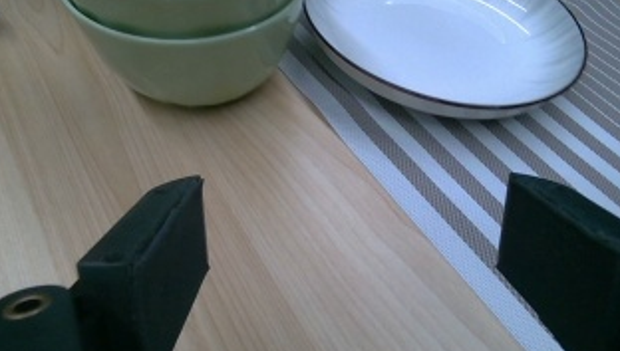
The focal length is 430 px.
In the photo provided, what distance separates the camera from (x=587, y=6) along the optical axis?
35.4 centimetres

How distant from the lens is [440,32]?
0.305 meters

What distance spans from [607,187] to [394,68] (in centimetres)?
14.1

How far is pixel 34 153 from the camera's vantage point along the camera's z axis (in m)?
0.219

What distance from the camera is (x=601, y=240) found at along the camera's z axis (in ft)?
0.229

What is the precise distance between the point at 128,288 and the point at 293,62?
9.12 inches

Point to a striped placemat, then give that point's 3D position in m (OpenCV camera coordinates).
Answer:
[593,141], at (0.172, -0.021, 0.258)

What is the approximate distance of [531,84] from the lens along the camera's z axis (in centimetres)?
27.0

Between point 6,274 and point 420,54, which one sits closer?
point 6,274

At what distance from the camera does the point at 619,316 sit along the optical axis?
0.068 meters

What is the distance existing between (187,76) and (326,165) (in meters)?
0.083

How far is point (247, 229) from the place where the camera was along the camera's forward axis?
8.01 inches

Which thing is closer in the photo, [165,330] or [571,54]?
[165,330]

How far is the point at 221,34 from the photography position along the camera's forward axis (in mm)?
188

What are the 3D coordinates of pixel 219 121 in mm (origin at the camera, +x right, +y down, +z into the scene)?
(-50, -30, 242)

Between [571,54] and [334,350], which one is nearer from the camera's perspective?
[334,350]

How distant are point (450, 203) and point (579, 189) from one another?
78 millimetres

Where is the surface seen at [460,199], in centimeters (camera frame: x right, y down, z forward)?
(7.8, 1.2, 22.4)
